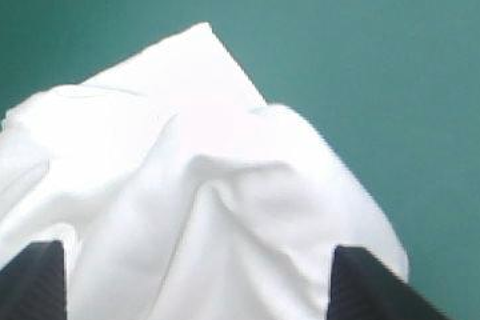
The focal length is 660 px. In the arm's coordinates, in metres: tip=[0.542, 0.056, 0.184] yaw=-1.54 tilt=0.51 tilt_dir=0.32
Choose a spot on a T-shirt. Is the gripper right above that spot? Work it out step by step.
T-shirt: at (179, 187)
Spot straight below the gripper: (225, 262)
Gap right in the picture ≈ -0.011 m
Gap up in the picture ≈ 0.020 m
Picture right, in the arm's axes = (cos(yaw), sin(yaw)) = (cos(-1.54), sin(-1.54)) = (0.031, -1.000)
Picture up, in the arm's axes = (-sin(yaw), cos(yaw)) = (1.000, 0.031)
Move = gap right × picture right + gap up × picture up = -0.011 × (0.031, -1.000) + 0.020 × (1.000, 0.031) = (0.020, 0.012) m
Target = tip + move = (0.542, 0.056) + (0.020, 0.012) = (0.562, 0.068) m
Distance to move = √(0.020² + 0.012²) = 0.023 m
Lined up (within 0.02 m)? 0.023 ≥ 0.02, so no
